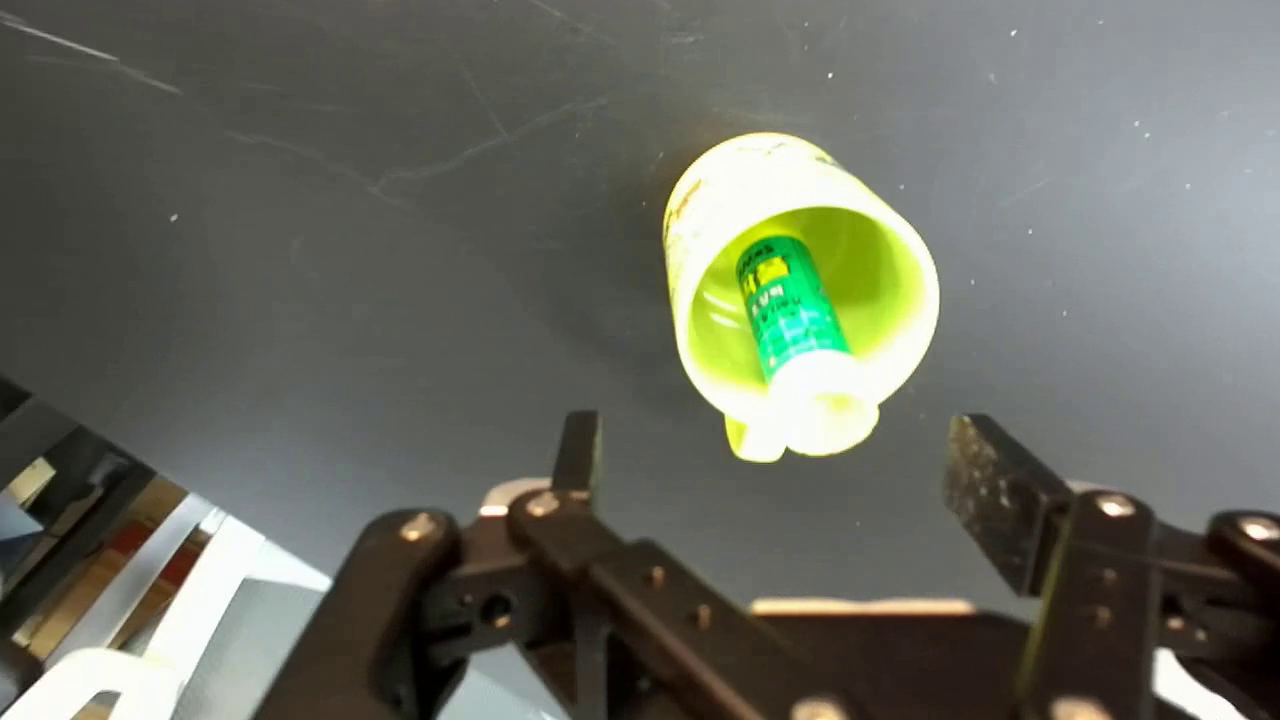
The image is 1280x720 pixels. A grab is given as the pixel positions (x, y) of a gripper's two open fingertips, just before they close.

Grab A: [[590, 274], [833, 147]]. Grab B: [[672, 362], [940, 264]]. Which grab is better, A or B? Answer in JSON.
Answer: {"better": "B", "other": "slips"}

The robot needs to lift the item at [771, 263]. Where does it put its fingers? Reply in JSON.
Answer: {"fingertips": [[678, 368], [936, 244]]}

